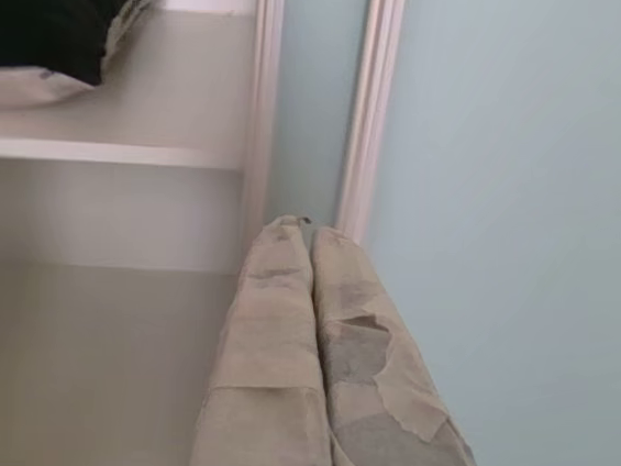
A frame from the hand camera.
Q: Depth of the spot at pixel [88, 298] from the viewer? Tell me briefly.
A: Approximately 105.8 centimeters.
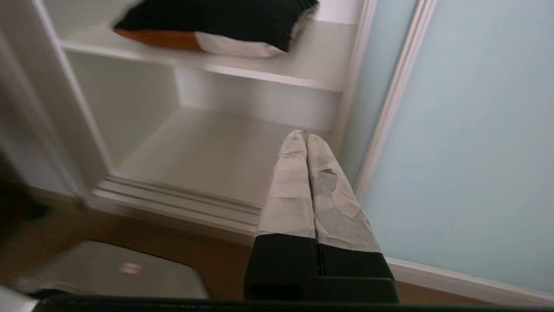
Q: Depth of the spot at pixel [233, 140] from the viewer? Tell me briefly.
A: Approximately 109.5 centimeters.
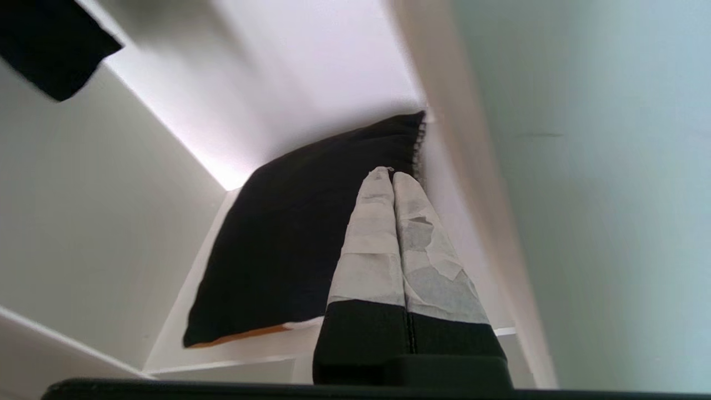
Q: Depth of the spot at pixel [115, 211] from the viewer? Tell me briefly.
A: Approximately 71.1 centimeters.
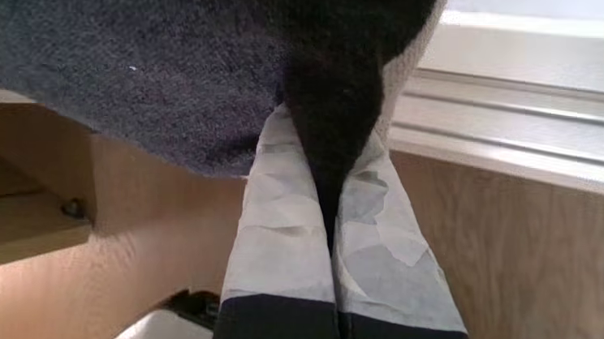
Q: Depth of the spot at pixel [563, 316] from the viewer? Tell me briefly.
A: Approximately 71.1 centimeters.
